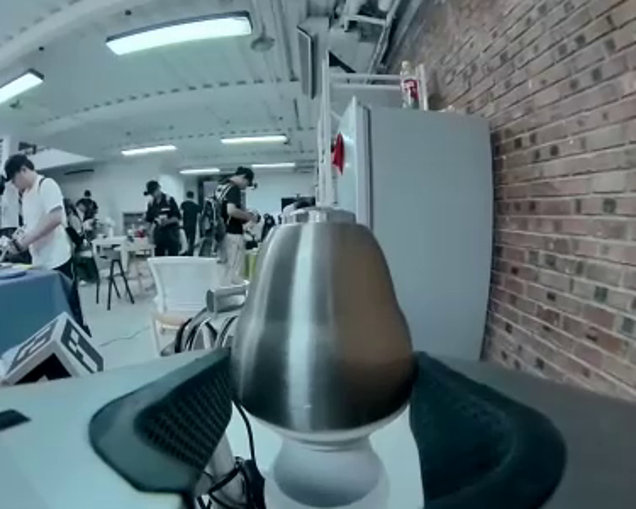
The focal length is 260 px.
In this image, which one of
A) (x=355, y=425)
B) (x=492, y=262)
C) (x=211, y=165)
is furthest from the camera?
(x=211, y=165)

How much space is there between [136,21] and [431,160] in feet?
8.91

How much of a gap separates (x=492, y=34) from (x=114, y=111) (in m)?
4.59

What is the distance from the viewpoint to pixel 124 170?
3.67 meters

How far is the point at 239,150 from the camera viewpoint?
3671 millimetres

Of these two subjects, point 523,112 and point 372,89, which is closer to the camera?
point 523,112

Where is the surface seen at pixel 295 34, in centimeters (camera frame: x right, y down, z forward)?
(-20.9, -213.1, 197.1)

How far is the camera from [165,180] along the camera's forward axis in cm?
375.1

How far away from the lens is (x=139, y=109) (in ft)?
9.59

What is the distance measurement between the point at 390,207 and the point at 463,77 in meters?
0.86

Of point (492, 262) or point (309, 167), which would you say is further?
point (309, 167)

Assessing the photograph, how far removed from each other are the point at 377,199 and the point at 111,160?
4989 millimetres

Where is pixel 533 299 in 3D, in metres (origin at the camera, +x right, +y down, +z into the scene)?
(0.769, 0.178, 0.768)

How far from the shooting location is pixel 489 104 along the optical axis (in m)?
0.87

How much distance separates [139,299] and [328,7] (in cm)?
409.2

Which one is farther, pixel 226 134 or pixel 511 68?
pixel 226 134

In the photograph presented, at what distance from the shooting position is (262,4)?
1514 millimetres

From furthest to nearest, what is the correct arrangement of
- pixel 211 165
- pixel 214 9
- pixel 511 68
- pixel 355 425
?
pixel 211 165
pixel 214 9
pixel 511 68
pixel 355 425

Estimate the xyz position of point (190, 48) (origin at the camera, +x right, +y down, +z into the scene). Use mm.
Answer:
(-1337, -2127, 2004)

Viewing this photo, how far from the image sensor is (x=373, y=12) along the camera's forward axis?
1.36 metres

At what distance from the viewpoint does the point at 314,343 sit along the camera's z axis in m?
0.07

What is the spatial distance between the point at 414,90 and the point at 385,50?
1.64 m

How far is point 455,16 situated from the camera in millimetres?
910
